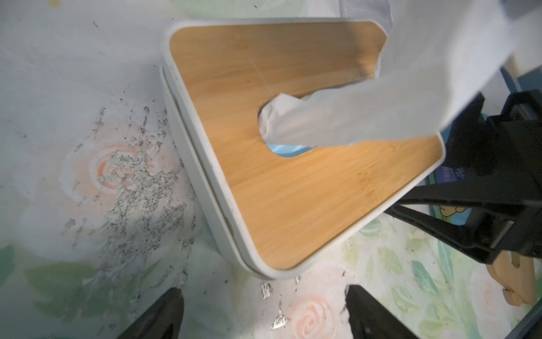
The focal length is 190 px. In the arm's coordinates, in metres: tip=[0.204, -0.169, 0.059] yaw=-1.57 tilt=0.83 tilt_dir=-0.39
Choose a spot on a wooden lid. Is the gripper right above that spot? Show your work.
Wooden lid: at (302, 198)
Where the gripper would land: (239, 273)
Offset right in the picture ~ 0.014 m
Offset up in the picture ~ 0.042 m
Picture right, in the arm's axes = (cos(yaw), sin(yaw)) = (cos(-1.57), sin(-1.57)) = (0.001, -1.000)
Picture up, in the arm's axes = (-sin(yaw), cos(yaw)) = (1.000, 0.001)
Move = offset right * picture right + offset up * picture up = 0.014 * (0.001, -1.000) + 0.042 * (1.000, 0.001) = (0.042, -0.014) m
Target = tip + move = (0.204, -0.169) + (0.042, -0.014) = (0.246, -0.183) m
Distance to move = sqrt(0.042**2 + (-0.014)**2) = 0.044 m
Lined up (within 0.02 m)? 0.044 >= 0.02, so no
